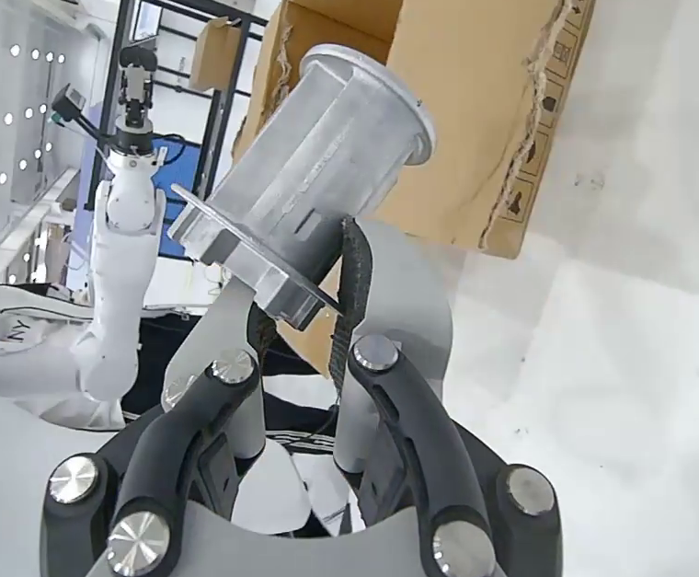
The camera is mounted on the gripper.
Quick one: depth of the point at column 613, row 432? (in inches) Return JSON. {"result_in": 12.2}
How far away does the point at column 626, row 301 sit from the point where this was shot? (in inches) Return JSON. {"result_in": 12.1}
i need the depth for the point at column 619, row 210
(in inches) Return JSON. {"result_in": 12.3}
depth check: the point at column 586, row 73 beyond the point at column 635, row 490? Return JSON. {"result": true}
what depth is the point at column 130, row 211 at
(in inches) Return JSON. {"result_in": 27.6}
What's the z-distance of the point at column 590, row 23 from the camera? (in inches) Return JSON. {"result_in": 13.1}
